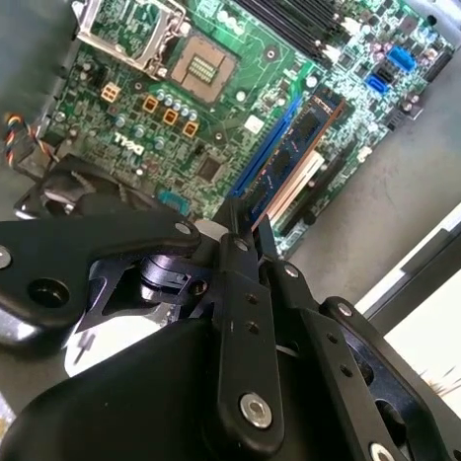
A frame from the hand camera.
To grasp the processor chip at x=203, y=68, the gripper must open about 39 millimetres.
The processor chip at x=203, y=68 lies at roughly 302 millimetres from the camera.
